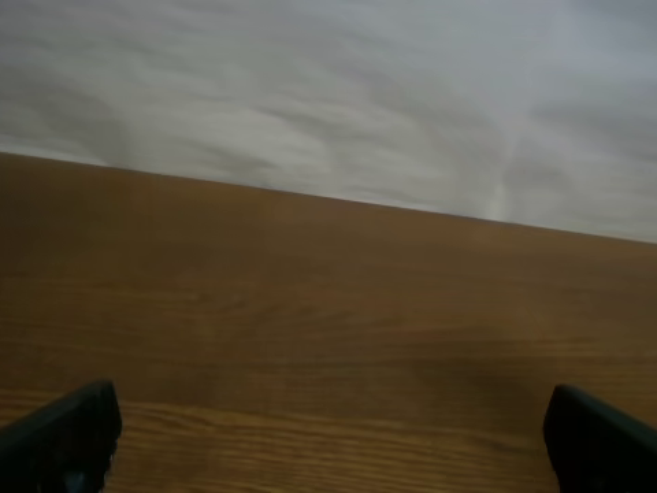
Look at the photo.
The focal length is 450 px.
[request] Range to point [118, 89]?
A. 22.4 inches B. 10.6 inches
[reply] A. 22.4 inches
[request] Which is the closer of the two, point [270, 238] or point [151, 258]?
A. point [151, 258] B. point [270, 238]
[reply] A. point [151, 258]
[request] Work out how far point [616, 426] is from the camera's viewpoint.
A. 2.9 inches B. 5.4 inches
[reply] A. 2.9 inches
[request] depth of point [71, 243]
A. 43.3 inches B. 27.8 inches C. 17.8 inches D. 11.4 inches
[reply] C. 17.8 inches
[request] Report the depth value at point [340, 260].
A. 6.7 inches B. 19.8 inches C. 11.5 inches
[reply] B. 19.8 inches
